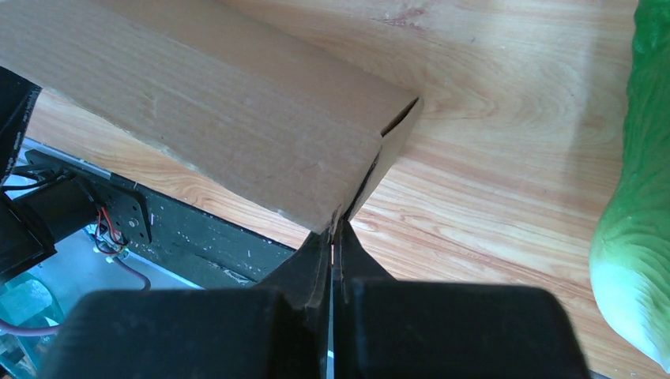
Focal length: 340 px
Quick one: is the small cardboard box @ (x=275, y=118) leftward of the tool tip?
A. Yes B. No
A.
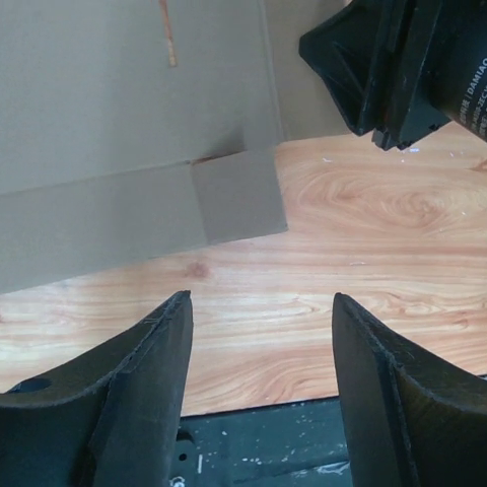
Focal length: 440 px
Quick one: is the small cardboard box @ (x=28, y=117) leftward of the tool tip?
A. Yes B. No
A.
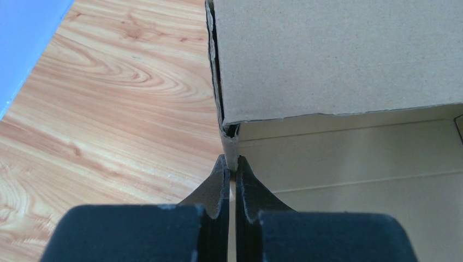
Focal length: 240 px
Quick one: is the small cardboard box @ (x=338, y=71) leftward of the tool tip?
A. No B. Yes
A.
